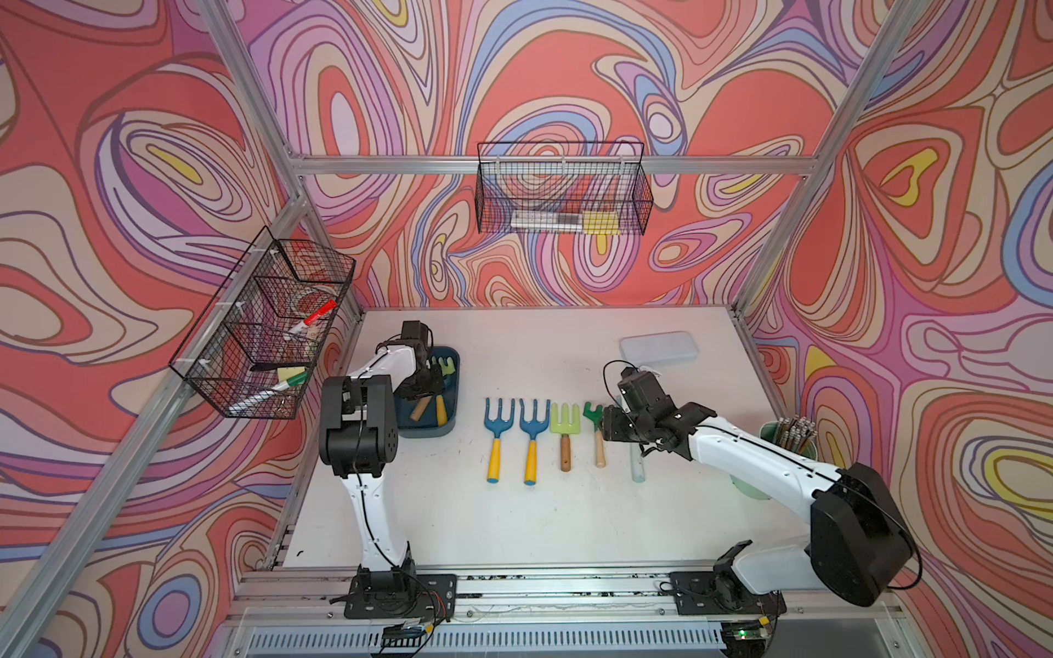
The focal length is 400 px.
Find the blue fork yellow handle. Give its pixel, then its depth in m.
(533, 426), 0.977 m
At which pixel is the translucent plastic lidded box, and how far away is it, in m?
(655, 347), 1.106 m
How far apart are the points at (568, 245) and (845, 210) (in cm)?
61.9
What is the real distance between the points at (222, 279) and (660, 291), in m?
1.079
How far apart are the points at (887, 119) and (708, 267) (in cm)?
48.0
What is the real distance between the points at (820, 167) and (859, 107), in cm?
12.3
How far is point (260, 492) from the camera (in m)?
0.830
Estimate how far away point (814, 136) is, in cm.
88.7
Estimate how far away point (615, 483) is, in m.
0.892
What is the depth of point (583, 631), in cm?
71.8
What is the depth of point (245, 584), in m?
0.781
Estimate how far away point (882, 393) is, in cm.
76.3
